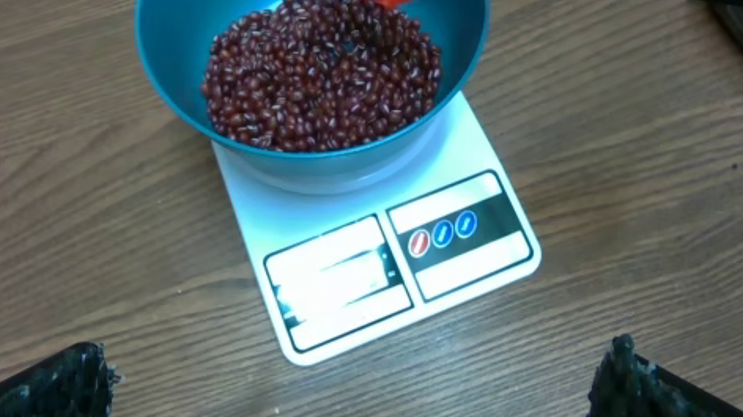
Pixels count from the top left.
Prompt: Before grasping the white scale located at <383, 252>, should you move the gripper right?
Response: Yep

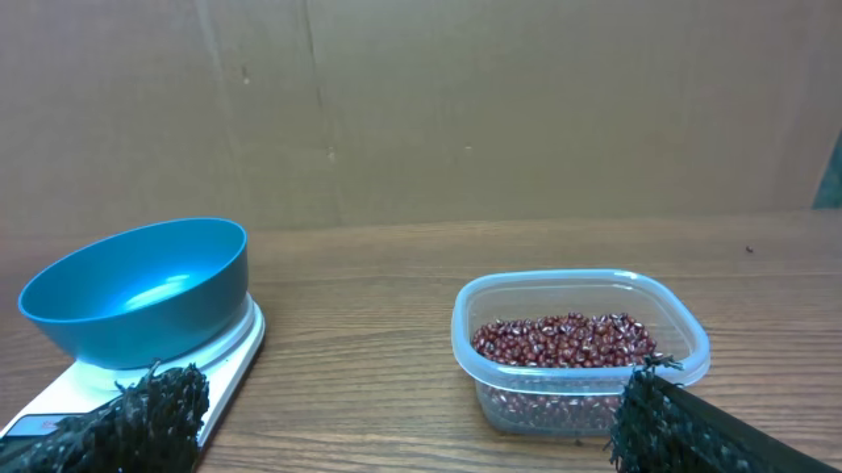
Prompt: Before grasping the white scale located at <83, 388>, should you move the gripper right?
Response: Nope

